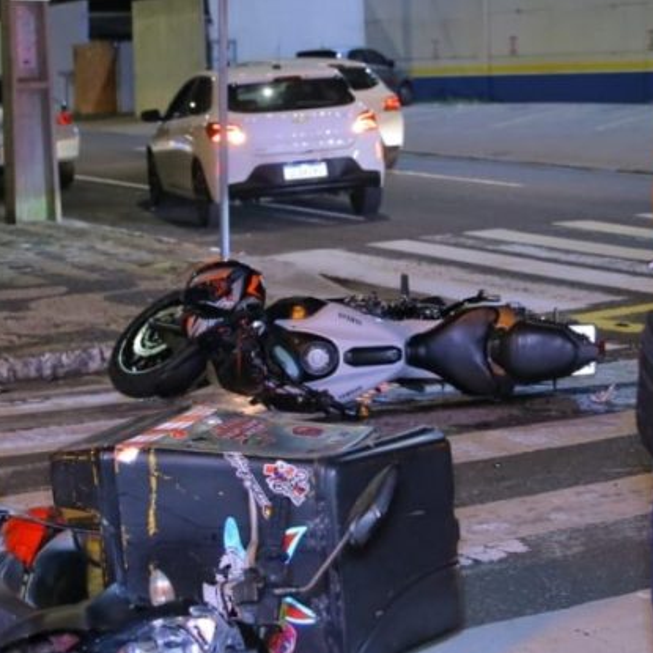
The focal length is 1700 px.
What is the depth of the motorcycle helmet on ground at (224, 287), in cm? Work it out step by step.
Endpoints: (181, 289), (264, 281)
Physical size ≈ 39.2 cm
Size in pixels = √((264 − 181)² + (289 − 281)²) = 83 px
Distance from the camera = focal length × physical size ÷ size in pixels = 1700 × 39.2 ÷ 83 = 802.9 cm
